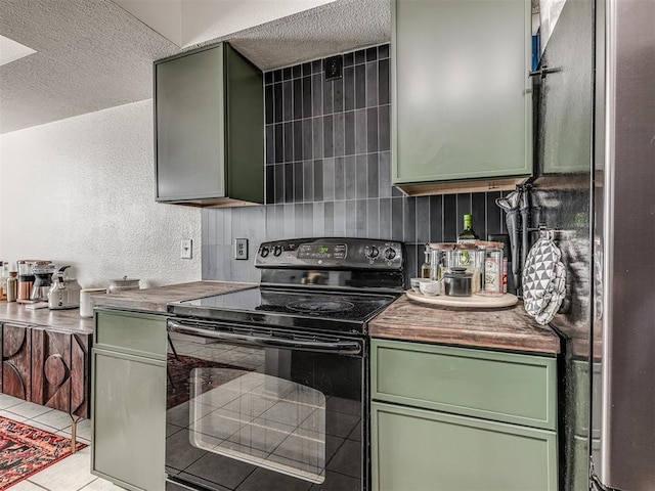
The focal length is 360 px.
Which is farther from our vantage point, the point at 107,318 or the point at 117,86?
the point at 117,86

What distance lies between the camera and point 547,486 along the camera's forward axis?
0.94 m

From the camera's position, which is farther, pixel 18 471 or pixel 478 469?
pixel 18 471

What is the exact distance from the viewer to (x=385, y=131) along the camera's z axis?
1841mm

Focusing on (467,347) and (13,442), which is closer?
(467,347)

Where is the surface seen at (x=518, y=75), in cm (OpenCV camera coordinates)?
(67, -60, 129)

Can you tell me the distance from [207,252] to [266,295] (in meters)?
0.76

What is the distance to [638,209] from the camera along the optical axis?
0.57 m

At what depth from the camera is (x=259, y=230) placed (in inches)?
84.0

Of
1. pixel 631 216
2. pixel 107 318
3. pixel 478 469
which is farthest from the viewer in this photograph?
pixel 107 318

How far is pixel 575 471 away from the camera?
32.8 inches

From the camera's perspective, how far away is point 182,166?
6.39 ft

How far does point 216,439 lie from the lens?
1.37 metres

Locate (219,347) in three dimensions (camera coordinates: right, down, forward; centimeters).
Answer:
(-40, 38, 135)

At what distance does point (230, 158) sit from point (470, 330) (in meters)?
1.41

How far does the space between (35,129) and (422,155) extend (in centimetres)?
344

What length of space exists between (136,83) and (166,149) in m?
0.67

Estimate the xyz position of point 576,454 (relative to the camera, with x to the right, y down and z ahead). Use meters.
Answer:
(0.56, 0.47, 0.82)

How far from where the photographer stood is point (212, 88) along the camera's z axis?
1.86 m

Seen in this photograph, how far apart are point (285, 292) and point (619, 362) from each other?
1.46 meters

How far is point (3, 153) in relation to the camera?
11.1ft

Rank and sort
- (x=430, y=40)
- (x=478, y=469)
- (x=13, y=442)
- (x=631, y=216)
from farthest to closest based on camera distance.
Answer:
1. (x=13, y=442)
2. (x=430, y=40)
3. (x=478, y=469)
4. (x=631, y=216)

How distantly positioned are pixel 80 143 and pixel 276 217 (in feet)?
6.43
